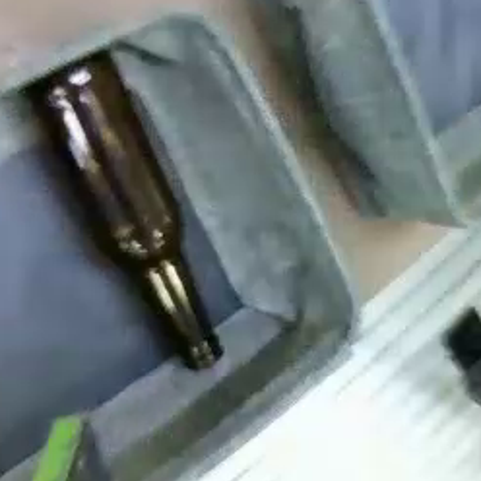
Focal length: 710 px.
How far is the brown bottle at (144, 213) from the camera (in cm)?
38.8
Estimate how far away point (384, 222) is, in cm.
51.5
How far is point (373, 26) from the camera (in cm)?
38.2
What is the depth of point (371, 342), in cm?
68.7
